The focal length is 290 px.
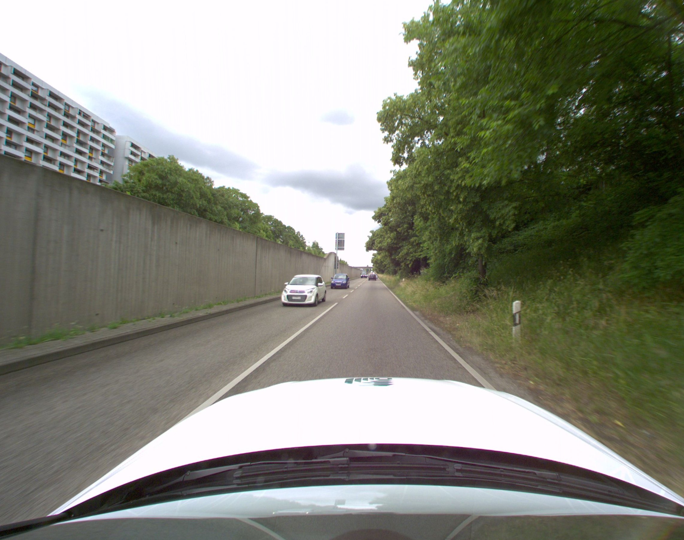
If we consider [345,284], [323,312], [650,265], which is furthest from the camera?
[345,284]

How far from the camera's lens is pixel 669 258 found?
13.7 feet

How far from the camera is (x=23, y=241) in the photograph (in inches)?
227

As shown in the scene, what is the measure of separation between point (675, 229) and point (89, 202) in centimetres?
1145

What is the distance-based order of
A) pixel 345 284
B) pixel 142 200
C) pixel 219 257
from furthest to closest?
pixel 345 284
pixel 219 257
pixel 142 200

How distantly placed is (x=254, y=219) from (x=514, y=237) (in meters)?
70.4

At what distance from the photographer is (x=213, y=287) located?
1210 centimetres

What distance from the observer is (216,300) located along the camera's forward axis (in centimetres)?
1242

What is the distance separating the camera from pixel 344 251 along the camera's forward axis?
47050 mm

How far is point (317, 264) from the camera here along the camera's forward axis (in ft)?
108

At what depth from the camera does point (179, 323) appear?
8450 millimetres

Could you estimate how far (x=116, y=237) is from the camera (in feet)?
25.1

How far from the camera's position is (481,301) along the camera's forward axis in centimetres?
1009

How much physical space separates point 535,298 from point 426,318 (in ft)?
11.3

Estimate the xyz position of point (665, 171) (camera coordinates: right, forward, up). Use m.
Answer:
(11.32, 9.21, 3.39)

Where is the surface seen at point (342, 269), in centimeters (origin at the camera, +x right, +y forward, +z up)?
(29, 5672, 10)

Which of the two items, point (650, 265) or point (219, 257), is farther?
point (219, 257)

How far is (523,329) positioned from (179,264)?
10069 millimetres

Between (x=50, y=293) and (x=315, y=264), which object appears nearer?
(x=50, y=293)

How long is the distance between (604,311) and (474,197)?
13.8ft

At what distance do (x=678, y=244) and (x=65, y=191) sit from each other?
11.4 m

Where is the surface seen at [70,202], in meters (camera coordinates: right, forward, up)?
(-5.65, 6.57, 1.41)
